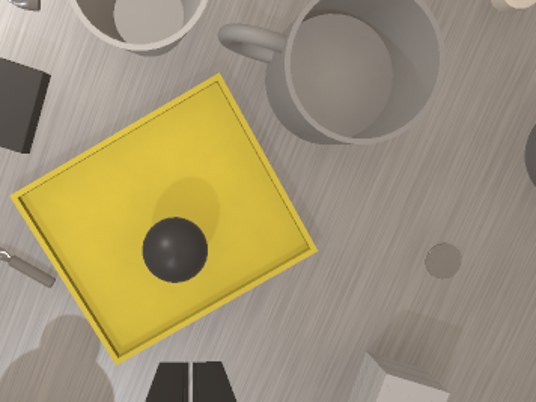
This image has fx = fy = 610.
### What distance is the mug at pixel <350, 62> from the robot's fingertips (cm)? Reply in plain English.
It measures 32.7 cm.

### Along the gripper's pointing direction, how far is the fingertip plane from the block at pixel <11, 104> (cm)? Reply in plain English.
27.0 cm.

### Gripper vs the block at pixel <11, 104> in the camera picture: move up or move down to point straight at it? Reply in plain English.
Should be up.

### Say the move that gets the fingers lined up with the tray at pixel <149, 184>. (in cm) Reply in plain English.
Roughly 2.7 cm to the left and 3.1 cm up.

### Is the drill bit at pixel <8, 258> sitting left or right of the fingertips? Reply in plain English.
Confirmed: left.

